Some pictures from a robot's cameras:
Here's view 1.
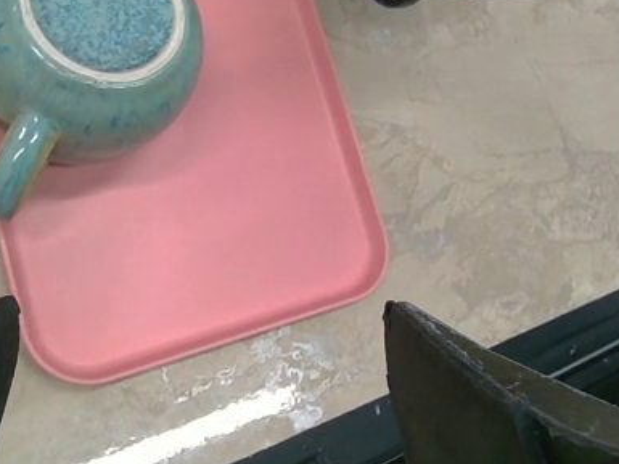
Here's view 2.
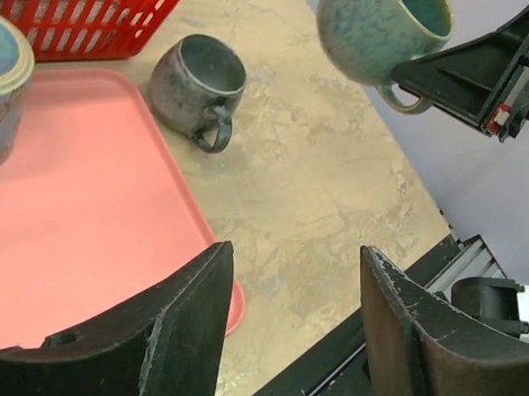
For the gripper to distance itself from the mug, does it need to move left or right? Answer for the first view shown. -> right
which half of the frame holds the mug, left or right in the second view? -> right
